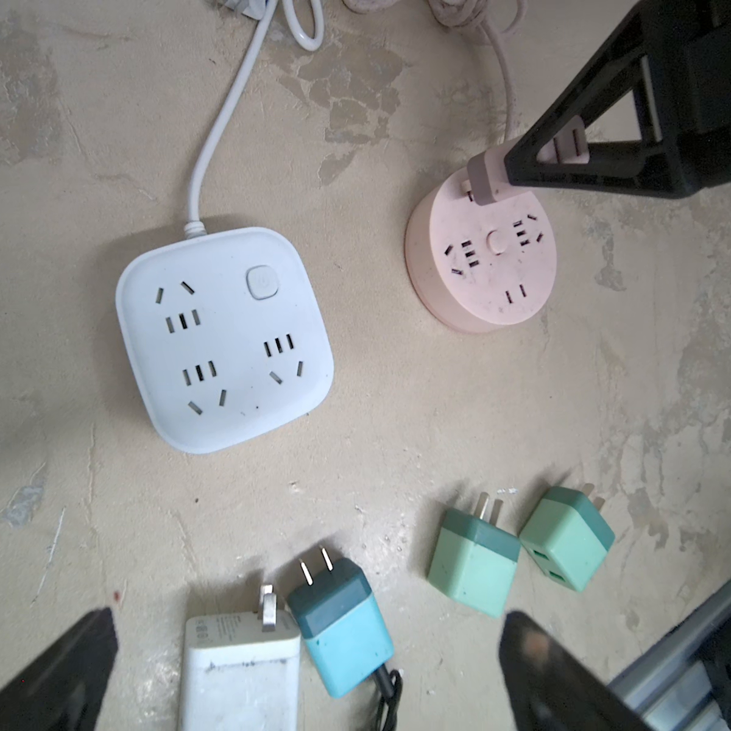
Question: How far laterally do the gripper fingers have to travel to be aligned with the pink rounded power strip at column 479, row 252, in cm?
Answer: right 11.3 cm

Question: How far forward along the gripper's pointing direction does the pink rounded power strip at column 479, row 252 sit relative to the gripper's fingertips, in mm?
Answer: about 196 mm

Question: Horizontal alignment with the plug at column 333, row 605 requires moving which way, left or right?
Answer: right

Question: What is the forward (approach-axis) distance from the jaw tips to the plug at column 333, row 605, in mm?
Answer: about 70 mm

